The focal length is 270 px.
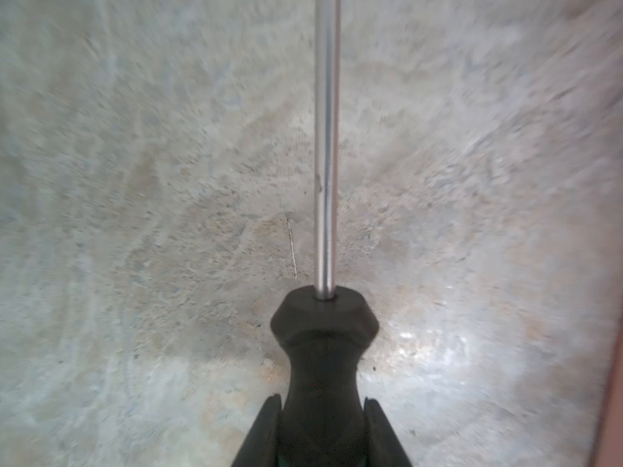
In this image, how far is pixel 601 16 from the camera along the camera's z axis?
0.290 ft

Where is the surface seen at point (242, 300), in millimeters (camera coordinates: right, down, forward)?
(-29, 27, 119)

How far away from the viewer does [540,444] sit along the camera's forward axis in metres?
0.114

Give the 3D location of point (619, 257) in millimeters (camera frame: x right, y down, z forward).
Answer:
(118, 9, 98)

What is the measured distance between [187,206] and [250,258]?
0.032m

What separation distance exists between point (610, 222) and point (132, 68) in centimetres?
18.8

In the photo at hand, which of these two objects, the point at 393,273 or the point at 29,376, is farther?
the point at 29,376

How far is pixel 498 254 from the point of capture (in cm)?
10.3

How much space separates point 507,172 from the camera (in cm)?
9.9

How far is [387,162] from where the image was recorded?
0.339ft

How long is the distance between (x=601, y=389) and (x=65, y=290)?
0.768 ft

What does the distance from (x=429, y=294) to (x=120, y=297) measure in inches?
5.23

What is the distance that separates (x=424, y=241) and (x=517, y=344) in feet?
0.188

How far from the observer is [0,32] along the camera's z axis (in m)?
0.114

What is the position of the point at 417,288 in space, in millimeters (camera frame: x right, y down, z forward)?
(43, 21, 109)

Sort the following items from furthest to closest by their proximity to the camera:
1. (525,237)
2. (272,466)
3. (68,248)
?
(68,248)
(525,237)
(272,466)

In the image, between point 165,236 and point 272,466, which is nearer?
point 272,466

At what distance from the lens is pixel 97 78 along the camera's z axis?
112 mm

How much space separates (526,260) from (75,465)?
0.229 meters

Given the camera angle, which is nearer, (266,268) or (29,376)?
(266,268)

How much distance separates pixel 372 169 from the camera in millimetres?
104

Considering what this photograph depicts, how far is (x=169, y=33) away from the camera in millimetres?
107

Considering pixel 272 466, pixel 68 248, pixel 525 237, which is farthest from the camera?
pixel 68 248
